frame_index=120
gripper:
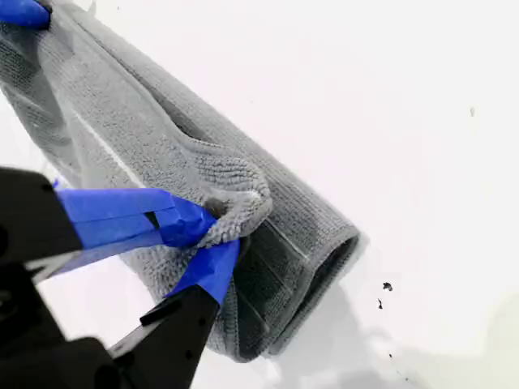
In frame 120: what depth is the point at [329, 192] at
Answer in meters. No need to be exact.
About 0.16m

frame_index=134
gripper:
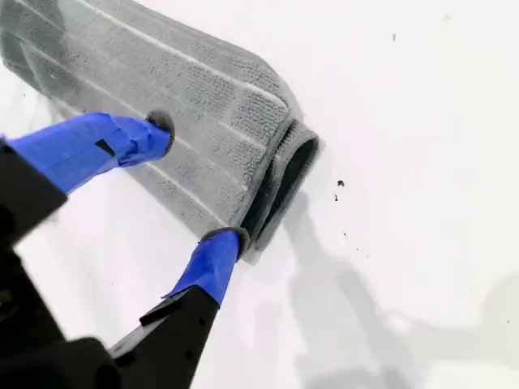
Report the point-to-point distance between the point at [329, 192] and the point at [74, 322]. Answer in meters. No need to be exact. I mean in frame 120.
About 0.24m

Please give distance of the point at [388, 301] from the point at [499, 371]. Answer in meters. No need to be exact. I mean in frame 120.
About 0.04m

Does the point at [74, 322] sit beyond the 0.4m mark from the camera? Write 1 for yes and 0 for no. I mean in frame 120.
0

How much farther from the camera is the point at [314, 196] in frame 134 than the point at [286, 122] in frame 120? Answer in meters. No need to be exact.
0.04m

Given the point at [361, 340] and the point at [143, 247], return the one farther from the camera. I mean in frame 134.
The point at [143, 247]

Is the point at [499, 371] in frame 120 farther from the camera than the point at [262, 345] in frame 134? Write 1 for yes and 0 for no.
0

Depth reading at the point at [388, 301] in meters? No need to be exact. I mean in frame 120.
About 0.15m

